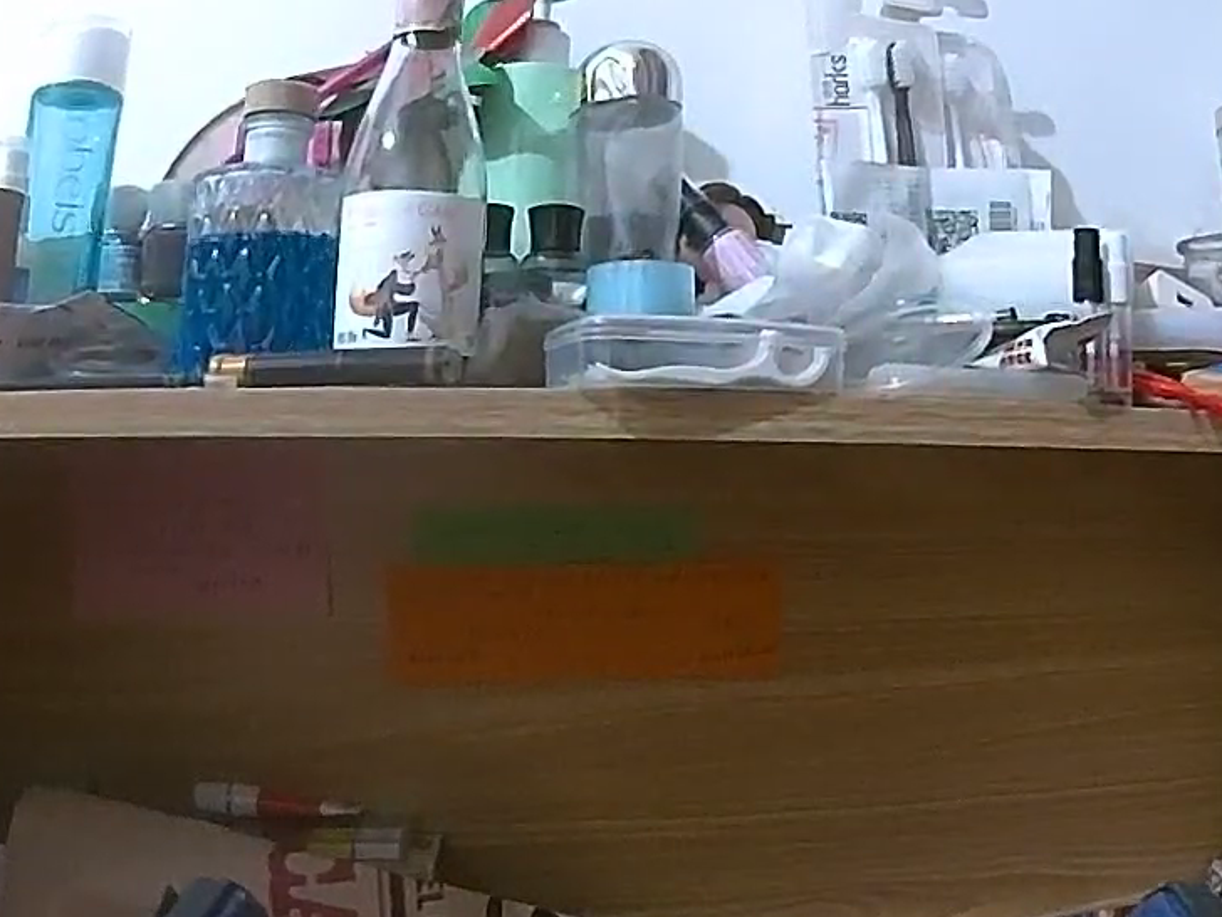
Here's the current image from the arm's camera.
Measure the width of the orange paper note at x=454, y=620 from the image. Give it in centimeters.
Around 6.2 cm.
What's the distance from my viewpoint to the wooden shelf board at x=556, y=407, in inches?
Around 11.8 in.
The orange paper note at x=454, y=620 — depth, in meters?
Around 0.520 m.
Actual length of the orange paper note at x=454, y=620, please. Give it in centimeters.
Around 20.7 cm.
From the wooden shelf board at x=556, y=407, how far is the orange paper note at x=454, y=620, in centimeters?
Around 24.6 cm.
